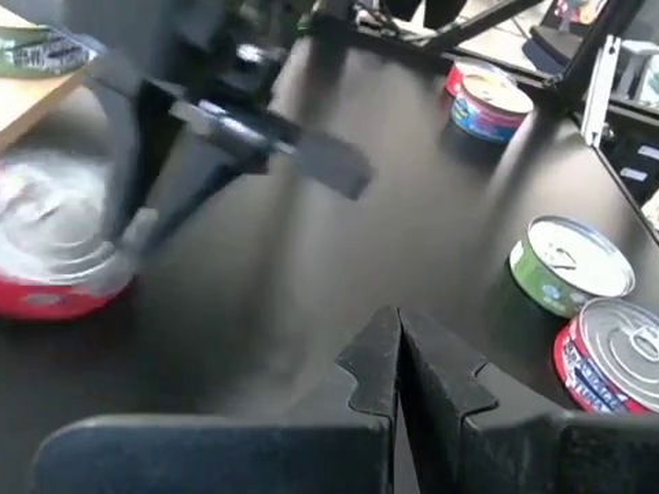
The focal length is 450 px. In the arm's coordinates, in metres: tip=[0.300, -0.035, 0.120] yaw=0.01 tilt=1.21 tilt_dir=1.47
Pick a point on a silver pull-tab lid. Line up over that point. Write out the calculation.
Silver pull-tab lid: pixel (35, 253)
Spot straight below the gripper: below the image
Error right in the image ~ -0.145 m
Error up in the image ~ 0.087 m
Image right, in the arm's axes = (cos(yaw), sin(yaw)) = (cos(0.01), sin(0.01)) = (1.000, 0.010)
Image up, in the arm's axes = (-sin(yaw), cos(yaw)) = (-0.010, 1.000)
Move = error right * image right + error up * image up = -0.145 * (1.000, 0.010) + 0.087 * (-0.010, 1.000) = (-0.146, 0.086) m
New position = tip + move = (0.300, -0.035) + (-0.146, 0.086) = (0.154, 0.051) m
Length of the move = sqrt((-0.146)**2 + 0.086**2) = 0.169 m
Lined up before the move (within 0.02 m)? 0.169 >= 0.02, so no
